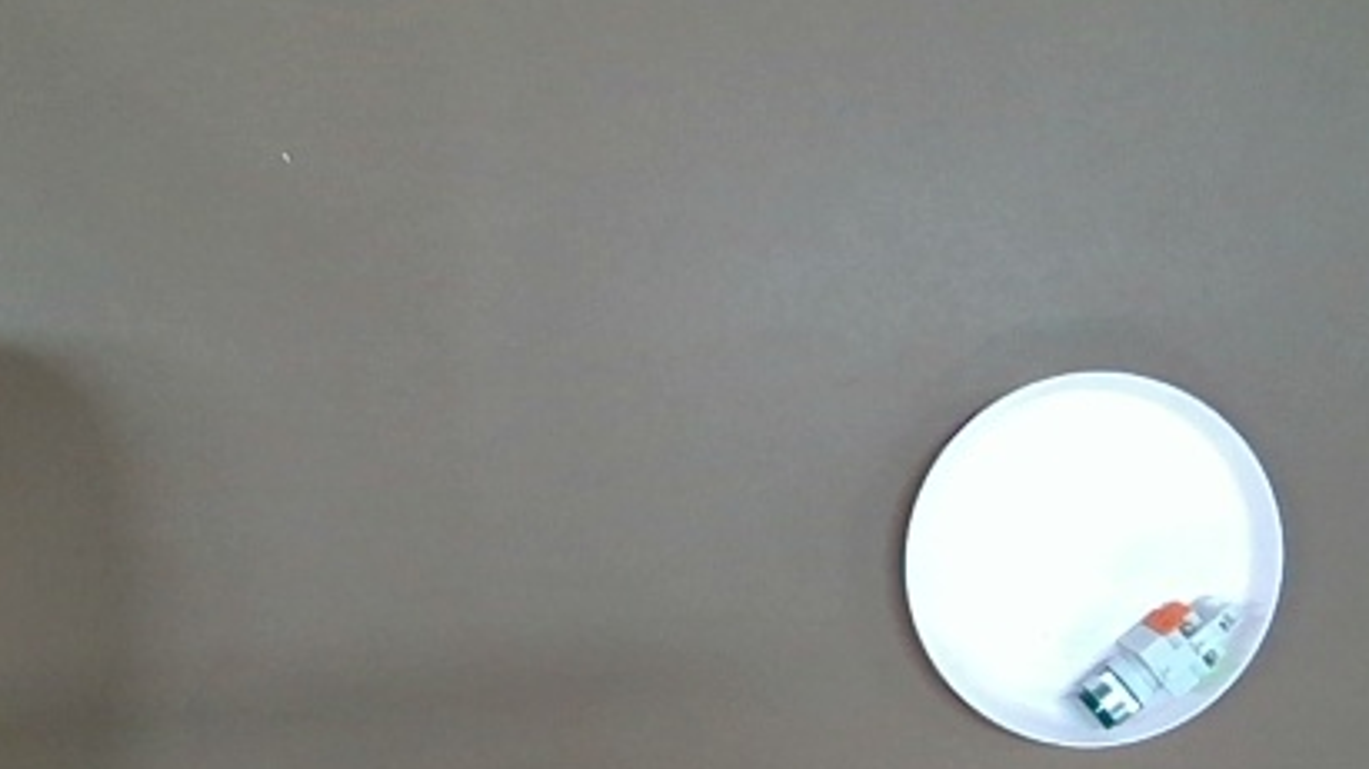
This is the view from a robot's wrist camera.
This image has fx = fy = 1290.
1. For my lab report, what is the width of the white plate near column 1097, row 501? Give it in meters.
About 0.185 meters
